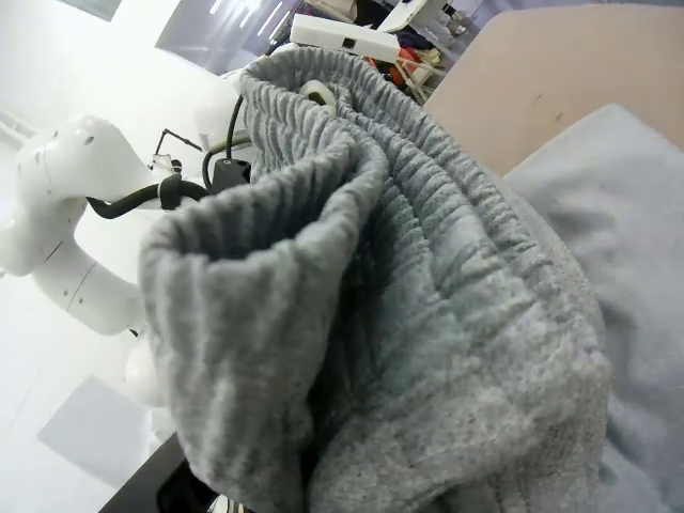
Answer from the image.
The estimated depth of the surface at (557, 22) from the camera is 39.3 cm.
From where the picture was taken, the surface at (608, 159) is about 25.5 cm away.
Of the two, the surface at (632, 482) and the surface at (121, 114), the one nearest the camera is the surface at (632, 482).
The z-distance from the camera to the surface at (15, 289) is 236.6 cm.
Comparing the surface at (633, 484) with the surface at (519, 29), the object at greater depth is the surface at (519, 29).
